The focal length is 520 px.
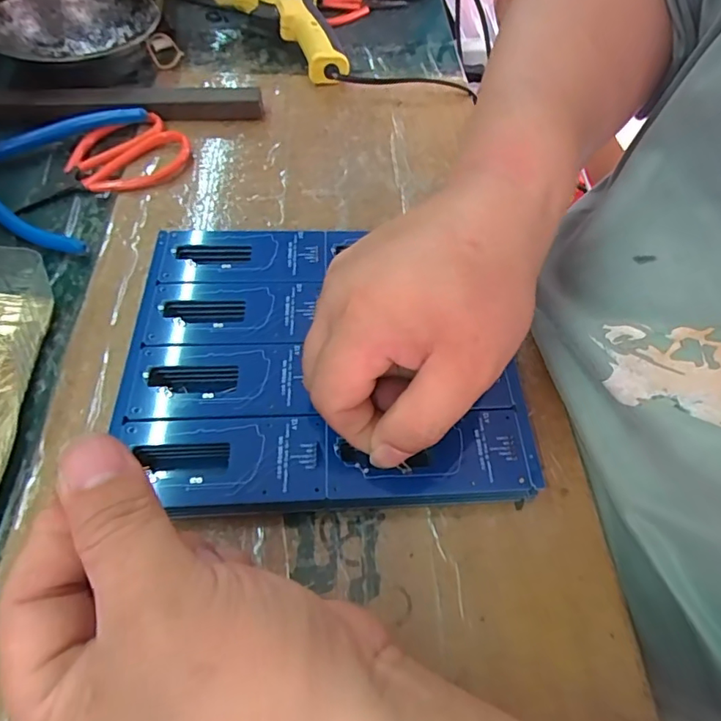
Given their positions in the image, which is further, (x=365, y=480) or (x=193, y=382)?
(x=193, y=382)

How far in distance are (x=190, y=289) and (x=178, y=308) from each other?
1.4 centimetres

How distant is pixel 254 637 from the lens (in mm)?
128

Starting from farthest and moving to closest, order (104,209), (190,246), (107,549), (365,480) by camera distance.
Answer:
(104,209) → (190,246) → (365,480) → (107,549)

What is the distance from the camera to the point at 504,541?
0.233m

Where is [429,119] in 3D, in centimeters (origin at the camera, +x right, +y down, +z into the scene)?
(5.6, -19.7, 41.2)

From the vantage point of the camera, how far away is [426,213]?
0.210 meters

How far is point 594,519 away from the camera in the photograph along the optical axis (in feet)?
0.779

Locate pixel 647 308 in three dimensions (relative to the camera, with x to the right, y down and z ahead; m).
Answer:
(0.136, -0.025, 0.238)

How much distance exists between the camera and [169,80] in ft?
1.420

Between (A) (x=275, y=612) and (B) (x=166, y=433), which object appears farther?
(B) (x=166, y=433)

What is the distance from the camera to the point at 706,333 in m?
0.212

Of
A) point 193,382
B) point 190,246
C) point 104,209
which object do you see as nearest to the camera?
point 193,382

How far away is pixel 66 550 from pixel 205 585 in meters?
0.051

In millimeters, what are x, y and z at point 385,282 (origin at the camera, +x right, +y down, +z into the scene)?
(9, -29, 189)

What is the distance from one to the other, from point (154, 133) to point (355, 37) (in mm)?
226

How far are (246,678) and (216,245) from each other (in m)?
0.234

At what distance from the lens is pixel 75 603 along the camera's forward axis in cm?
15.4

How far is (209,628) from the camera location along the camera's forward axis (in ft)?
0.415

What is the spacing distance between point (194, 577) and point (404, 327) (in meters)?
0.104

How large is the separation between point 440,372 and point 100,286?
216 millimetres

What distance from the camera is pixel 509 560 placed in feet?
0.751

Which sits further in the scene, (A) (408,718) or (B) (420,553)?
(B) (420,553)
